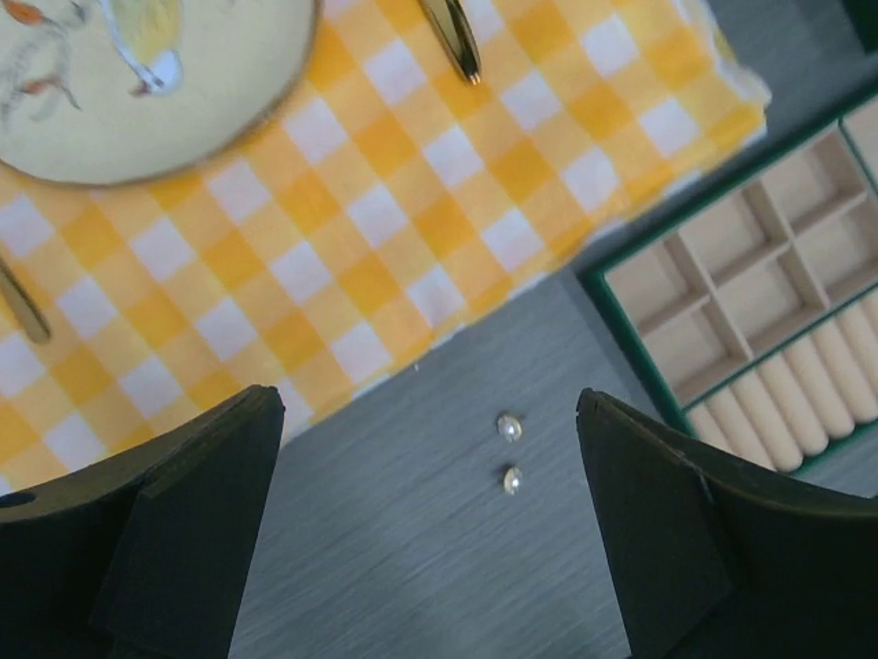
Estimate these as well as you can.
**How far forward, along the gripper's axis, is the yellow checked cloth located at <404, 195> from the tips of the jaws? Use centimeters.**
~15 centimeters

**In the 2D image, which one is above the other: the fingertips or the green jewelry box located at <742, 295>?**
the green jewelry box located at <742, 295>

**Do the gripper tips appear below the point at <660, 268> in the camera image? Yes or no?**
yes

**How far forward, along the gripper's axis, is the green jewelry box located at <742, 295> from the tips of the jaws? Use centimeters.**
~12 centimeters

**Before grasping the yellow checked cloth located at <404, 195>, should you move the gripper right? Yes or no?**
no

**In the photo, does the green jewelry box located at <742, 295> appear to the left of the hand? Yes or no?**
no

